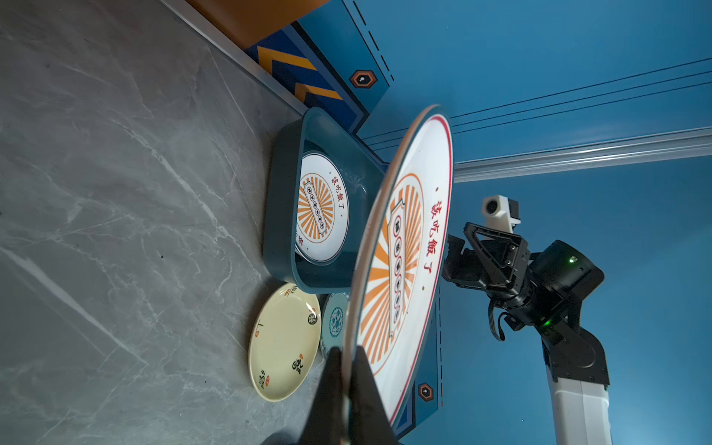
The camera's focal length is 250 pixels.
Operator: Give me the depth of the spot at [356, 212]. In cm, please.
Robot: 60.0 cm
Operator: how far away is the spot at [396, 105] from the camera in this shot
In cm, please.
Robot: 48.5 cm
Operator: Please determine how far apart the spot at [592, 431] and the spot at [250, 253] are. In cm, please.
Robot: 48.9 cm
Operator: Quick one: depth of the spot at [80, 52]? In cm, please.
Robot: 19.9 cm
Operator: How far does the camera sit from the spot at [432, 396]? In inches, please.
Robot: 28.5 in
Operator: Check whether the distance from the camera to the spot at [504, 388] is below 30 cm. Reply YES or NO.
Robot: NO
